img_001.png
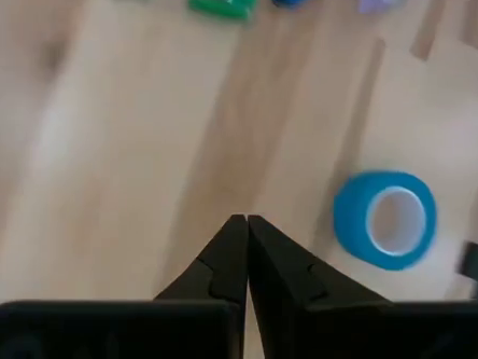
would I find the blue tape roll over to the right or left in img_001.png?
right
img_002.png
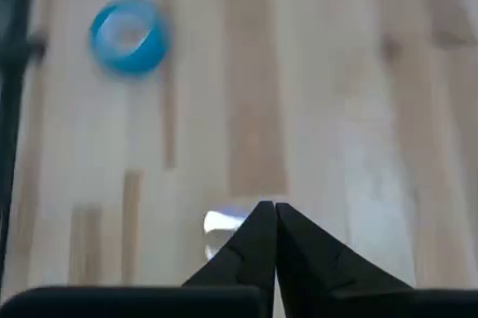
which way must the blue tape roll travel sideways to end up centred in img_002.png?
right
